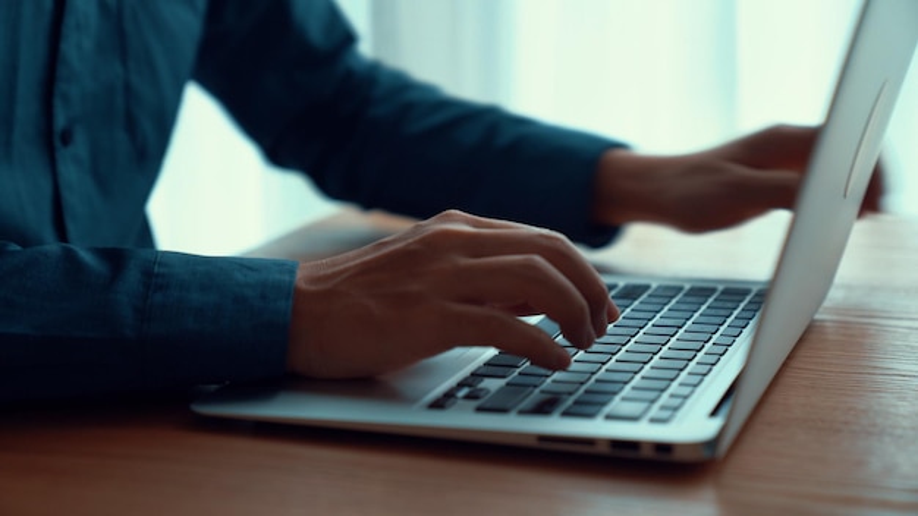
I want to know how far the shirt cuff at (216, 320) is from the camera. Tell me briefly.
The depth is 890 mm.

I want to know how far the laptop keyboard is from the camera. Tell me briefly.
The depth is 897 mm.

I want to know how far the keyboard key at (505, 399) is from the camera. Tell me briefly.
The depth is 844 mm.

